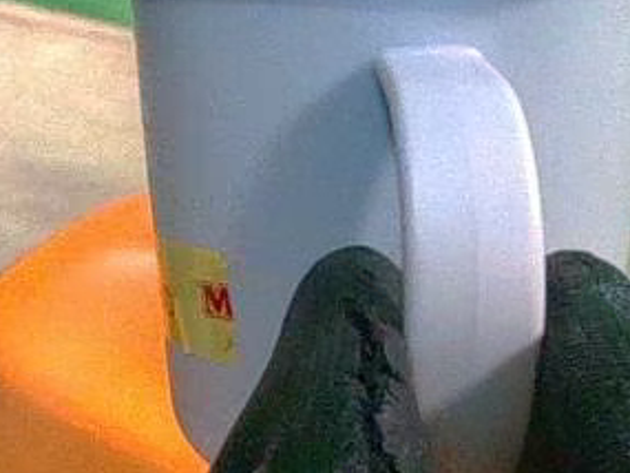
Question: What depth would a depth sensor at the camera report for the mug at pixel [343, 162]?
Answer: 10.6 cm.

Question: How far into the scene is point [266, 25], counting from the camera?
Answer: 10.6 cm.

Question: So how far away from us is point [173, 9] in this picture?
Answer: 11.7 cm.

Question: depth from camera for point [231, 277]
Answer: 12.7 cm.

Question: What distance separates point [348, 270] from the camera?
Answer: 8.8 cm.

